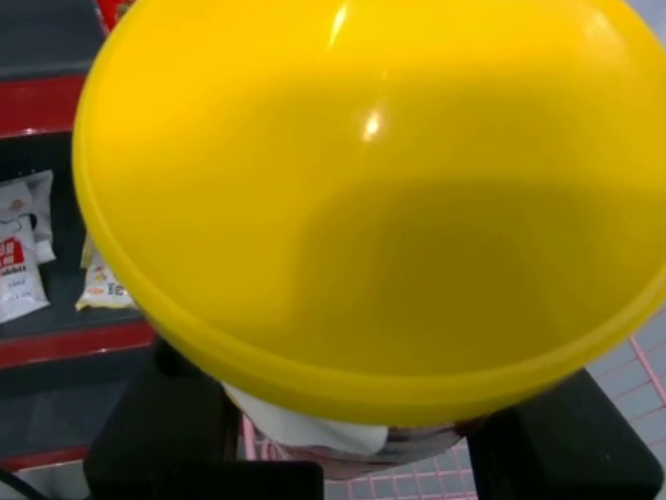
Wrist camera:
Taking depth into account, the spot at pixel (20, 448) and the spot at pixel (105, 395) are 18.5 cm apart.
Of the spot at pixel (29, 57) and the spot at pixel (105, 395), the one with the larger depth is the spot at pixel (105, 395).
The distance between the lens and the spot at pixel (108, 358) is 103.5 cm.
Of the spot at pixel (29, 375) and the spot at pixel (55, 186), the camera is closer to the spot at pixel (55, 186).
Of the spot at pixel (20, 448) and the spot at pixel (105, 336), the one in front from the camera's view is the spot at pixel (105, 336).
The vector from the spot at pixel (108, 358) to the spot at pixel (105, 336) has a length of 39.4 cm.
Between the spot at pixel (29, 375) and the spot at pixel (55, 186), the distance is 46.7 cm.
